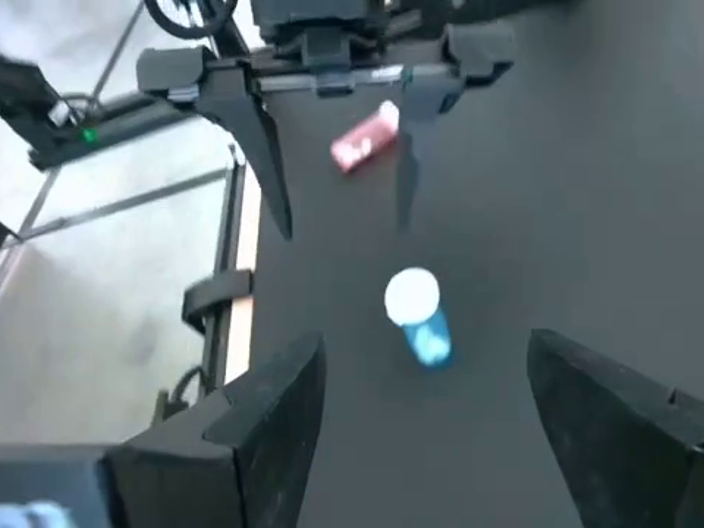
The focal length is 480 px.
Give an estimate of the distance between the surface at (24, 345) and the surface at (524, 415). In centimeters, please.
Just about 203 cm.
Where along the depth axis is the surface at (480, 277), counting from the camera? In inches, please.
It's roughly 12 in from the lens.
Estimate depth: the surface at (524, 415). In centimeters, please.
Depth: 24 cm.
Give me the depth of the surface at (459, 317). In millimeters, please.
Around 289 mm.
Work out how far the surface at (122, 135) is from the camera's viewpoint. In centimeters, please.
That's 57 cm.
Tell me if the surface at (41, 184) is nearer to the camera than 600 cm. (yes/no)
yes
